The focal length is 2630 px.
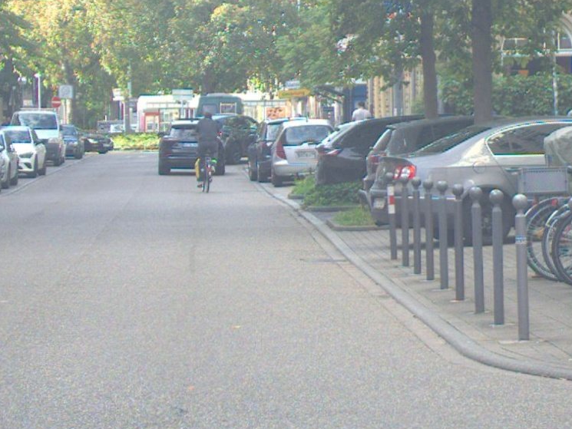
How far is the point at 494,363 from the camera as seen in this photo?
16033 mm

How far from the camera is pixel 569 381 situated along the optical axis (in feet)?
48.9

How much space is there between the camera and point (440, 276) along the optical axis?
24.7 m

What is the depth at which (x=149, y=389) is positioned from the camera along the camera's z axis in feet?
48.3

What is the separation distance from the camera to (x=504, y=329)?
18374 mm

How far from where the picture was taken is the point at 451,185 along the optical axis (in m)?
30.4

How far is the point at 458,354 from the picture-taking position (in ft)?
54.6

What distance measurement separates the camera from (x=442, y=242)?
84.6 ft
